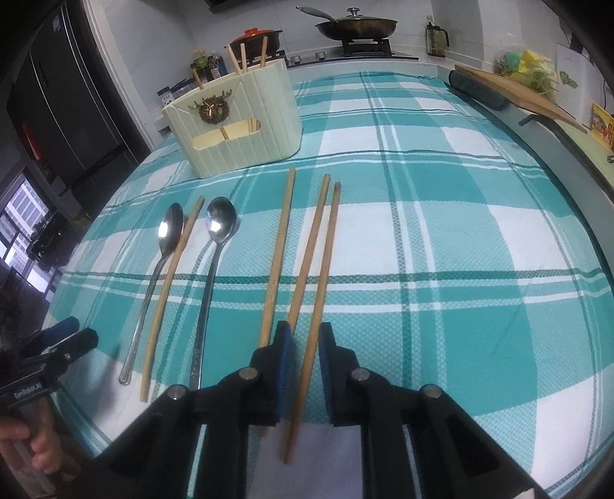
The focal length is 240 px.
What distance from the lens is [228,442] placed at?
44 millimetres

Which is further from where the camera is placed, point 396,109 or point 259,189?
point 396,109

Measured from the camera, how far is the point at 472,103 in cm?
32.4

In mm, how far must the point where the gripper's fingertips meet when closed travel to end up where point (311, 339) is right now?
15

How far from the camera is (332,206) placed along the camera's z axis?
205 mm

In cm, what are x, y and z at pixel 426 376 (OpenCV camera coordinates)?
(7.0, 6.3, 11.0)

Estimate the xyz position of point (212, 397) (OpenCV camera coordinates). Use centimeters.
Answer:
(-2.9, 4.2, 6.3)

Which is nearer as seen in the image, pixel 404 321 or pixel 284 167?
pixel 404 321

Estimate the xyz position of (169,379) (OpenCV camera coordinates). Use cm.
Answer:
(-9.9, 8.4, 14.1)

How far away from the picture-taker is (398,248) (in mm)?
165

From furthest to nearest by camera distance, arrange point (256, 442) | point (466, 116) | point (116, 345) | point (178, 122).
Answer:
1. point (466, 116)
2. point (178, 122)
3. point (116, 345)
4. point (256, 442)

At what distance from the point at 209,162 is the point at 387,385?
0.317 metres

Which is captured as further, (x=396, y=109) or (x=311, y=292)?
(x=396, y=109)

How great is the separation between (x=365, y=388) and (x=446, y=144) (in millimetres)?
305

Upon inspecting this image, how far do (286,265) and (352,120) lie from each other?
28.3 cm

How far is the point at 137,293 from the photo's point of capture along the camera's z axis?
0.203 metres

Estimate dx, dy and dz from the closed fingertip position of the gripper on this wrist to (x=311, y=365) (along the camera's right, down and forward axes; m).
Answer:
(0.004, 0.023, 0.002)

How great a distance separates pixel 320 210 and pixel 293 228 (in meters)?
0.030

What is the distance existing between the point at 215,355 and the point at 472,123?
18.54 inches

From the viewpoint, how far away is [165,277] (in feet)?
0.662

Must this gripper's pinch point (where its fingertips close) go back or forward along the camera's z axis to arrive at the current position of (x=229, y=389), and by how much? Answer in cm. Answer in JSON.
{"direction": "back", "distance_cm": 6.5}

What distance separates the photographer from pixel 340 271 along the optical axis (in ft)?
0.541

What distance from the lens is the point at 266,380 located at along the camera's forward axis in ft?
0.239

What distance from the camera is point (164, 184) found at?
0.341m

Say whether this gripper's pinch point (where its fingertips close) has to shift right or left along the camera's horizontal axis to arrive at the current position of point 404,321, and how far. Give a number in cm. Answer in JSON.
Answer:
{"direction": "right", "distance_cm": 6.1}

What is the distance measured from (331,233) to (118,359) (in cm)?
22.8

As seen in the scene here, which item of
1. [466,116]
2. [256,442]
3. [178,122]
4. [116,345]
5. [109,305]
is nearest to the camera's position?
[256,442]
